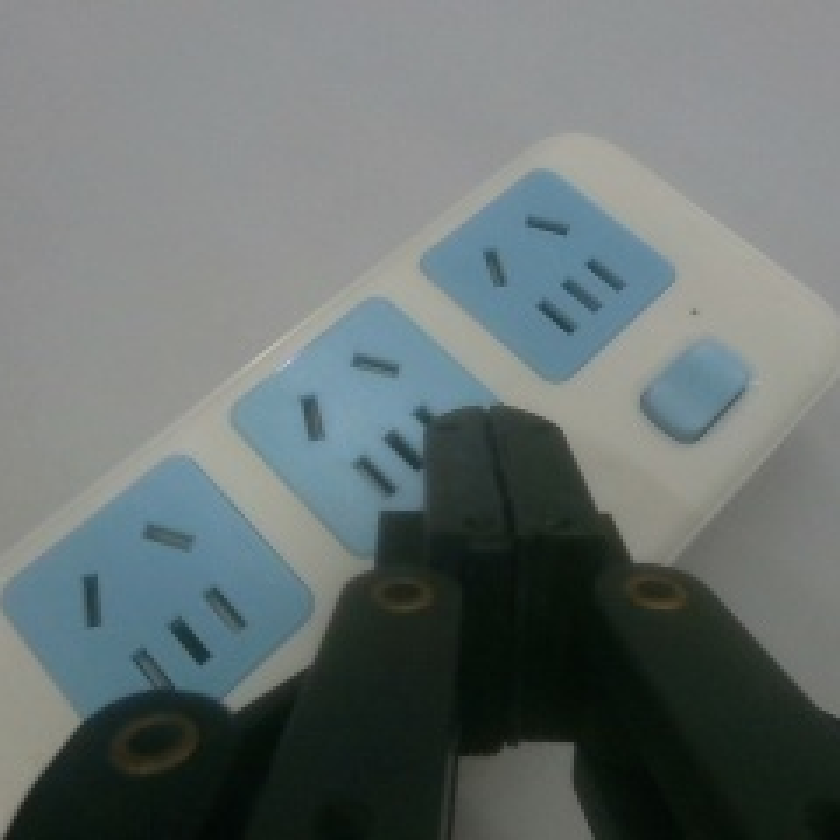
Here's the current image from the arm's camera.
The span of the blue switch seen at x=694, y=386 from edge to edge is 1.2 cm.
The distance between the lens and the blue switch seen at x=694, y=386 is 12.5 cm.
